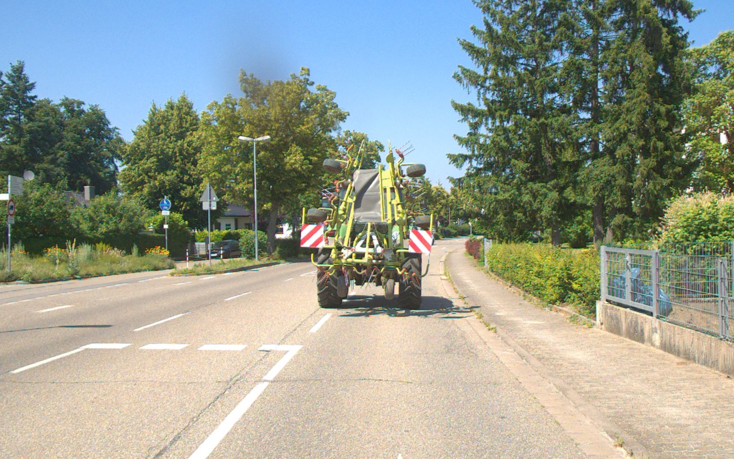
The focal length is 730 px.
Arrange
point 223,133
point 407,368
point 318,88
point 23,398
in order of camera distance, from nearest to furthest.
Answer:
point 23,398
point 407,368
point 223,133
point 318,88

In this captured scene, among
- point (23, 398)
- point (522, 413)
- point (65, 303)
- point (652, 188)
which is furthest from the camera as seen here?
point (652, 188)

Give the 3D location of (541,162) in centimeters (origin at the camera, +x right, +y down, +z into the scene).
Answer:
(875, -319, 3636)

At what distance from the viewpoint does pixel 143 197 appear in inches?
2310

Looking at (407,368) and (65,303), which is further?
(65,303)

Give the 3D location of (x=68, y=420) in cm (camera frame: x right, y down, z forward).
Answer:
(-250, 153, 621)

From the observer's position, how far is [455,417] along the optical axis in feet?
20.9

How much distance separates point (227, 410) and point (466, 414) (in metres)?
2.16

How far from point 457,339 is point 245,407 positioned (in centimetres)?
530

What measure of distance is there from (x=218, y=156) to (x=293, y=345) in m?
33.5

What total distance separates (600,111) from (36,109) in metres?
62.7

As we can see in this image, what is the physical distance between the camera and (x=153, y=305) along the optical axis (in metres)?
16.9

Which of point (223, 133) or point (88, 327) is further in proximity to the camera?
point (223, 133)

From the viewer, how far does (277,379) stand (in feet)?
26.4

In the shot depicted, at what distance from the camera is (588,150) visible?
39.7 metres

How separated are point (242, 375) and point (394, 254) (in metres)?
6.31

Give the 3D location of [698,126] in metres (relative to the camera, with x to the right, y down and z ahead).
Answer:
(20.40, -6.01, 44.22)

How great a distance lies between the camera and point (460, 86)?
3912cm

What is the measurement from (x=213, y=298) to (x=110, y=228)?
104 ft

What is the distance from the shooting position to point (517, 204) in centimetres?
3606

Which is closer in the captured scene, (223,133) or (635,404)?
(635,404)

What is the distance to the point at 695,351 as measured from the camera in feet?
28.4

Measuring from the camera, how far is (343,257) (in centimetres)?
1423
